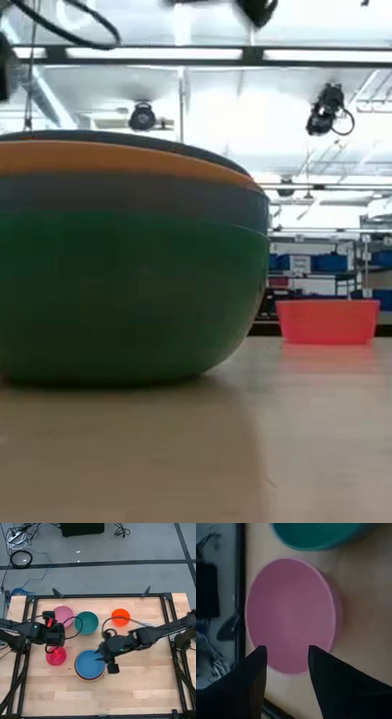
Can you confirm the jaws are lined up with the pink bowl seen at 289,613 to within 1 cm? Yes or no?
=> No
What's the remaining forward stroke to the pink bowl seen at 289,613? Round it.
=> 18 cm
